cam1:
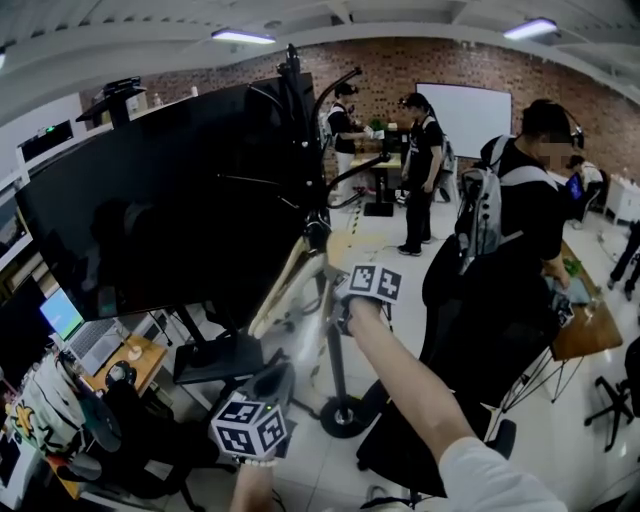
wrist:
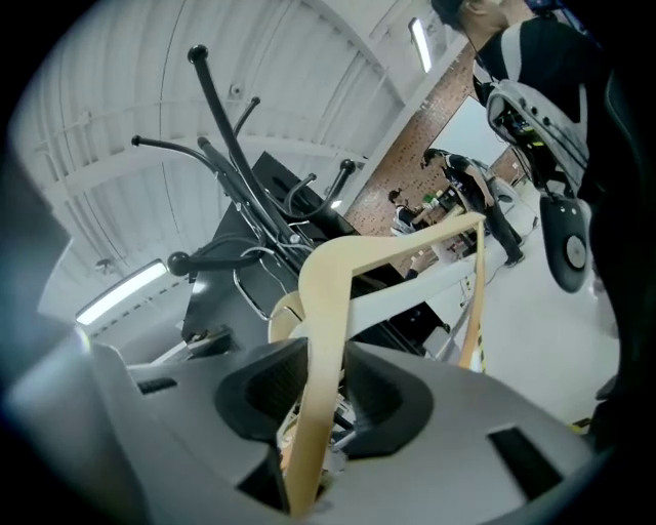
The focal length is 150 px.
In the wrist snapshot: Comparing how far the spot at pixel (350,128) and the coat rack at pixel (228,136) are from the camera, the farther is the spot at pixel (350,128).
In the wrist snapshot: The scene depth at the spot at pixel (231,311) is 0.52 metres.
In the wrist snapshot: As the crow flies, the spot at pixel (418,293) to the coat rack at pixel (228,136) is 0.26 metres.
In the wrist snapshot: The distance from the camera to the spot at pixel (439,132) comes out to 2.01 metres.
